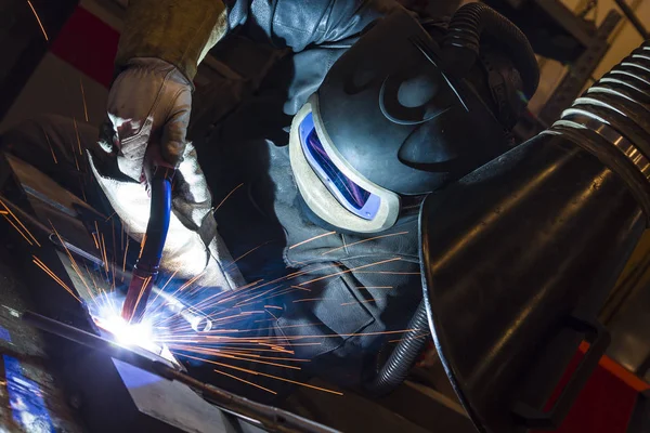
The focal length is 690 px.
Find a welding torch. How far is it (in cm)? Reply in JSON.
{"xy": [150, 246], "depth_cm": 74.5}
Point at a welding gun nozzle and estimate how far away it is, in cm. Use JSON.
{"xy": [138, 294], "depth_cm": 76.7}
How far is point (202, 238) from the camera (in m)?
0.960
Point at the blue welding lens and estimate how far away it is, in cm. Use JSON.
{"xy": [335, 174], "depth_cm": 93.4}
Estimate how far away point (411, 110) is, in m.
0.839
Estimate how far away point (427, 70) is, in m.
0.845
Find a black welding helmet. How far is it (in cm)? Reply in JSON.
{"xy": [387, 128], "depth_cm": 84.7}
